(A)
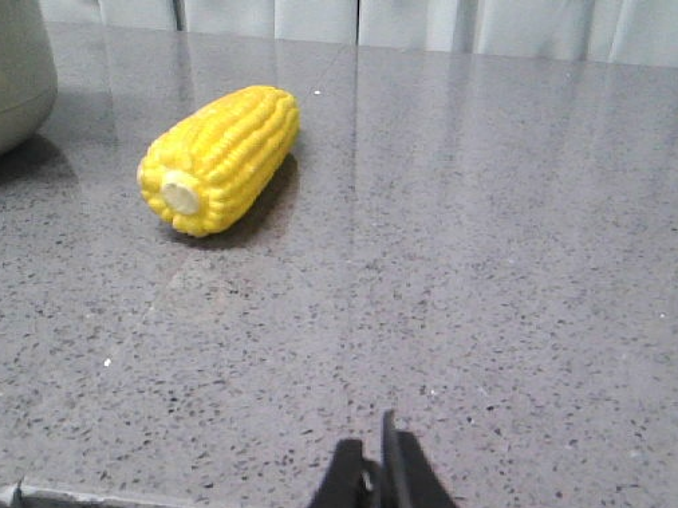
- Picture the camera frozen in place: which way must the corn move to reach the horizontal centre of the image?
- Right
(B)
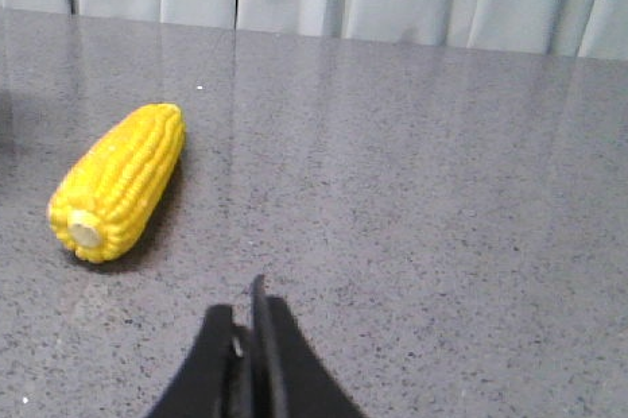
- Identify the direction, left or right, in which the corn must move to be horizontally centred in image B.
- Right
